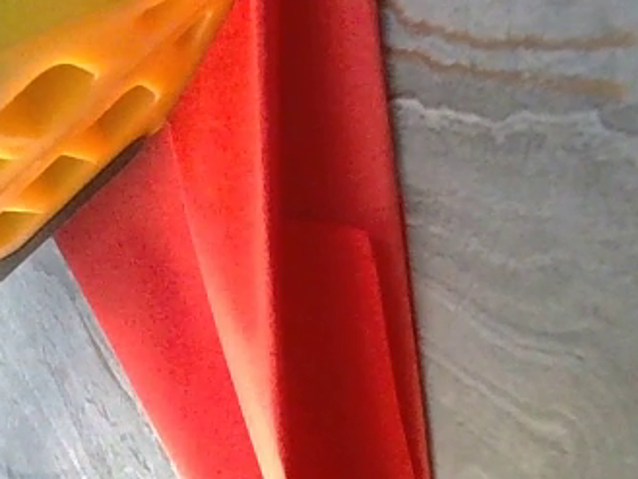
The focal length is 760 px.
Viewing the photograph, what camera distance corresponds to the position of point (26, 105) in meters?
0.081

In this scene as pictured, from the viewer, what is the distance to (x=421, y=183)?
0.246 feet

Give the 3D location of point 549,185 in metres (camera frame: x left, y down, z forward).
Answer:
(-0.019, -0.004, 0.064)

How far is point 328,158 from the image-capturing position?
7.9 centimetres

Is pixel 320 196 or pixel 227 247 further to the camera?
pixel 227 247

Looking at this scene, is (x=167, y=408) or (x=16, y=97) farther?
(x=167, y=408)

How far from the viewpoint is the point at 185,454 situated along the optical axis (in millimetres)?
125

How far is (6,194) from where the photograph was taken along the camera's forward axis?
9.2 cm

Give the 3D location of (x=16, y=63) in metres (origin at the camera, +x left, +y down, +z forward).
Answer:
(0.028, -0.016, 0.070)

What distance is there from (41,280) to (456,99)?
0.442ft

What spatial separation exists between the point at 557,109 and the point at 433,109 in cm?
1.4

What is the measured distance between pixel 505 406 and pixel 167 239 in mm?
64

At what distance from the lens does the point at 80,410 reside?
174mm

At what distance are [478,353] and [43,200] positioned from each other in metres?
0.062

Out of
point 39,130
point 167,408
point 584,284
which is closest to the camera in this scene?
point 584,284

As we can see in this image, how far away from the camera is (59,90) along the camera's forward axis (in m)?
0.082

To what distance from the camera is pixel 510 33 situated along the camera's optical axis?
64 millimetres

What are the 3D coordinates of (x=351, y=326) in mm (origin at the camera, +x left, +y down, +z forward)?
(-3, 9, 80)

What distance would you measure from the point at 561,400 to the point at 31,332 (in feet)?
0.519

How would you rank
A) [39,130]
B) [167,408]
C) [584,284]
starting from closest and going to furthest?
[584,284] → [39,130] → [167,408]

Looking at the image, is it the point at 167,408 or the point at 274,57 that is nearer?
the point at 274,57

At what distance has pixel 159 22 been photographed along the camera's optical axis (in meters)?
0.083
